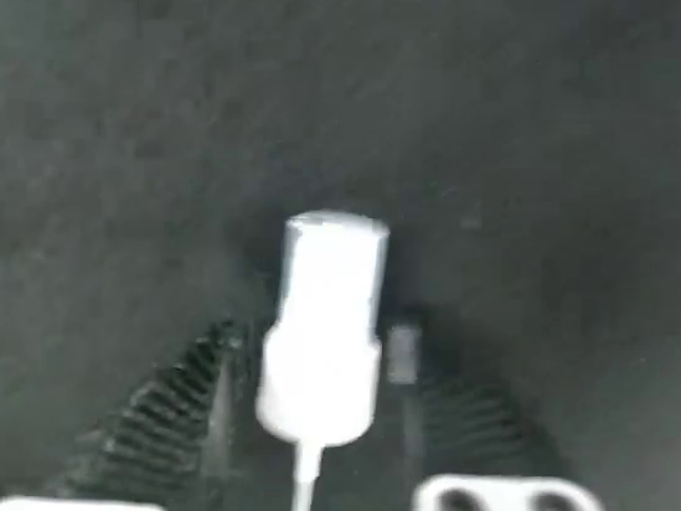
Input: what depth is the spot at x=380, y=304 at
Output: about 122mm
Input: what depth is the spot at x=453, y=401 at
Output: about 101mm
Input: what depth is the spot at x=361, y=122 at
Output: about 107mm
Input: what depth is the spot at x=393, y=280 at
Output: about 120mm
Input: what depth is the spot at x=81, y=376 at
Output: about 118mm
Input: what depth is the spot at x=297, y=249 at
Output: about 108mm
Input: What's the depth to the spot at x=237, y=264?
Output: about 114mm
Input: If you measured straight from the spot at x=237, y=264 to the spot at x=297, y=249 with a ruler, what would you get?
Output: about 14mm
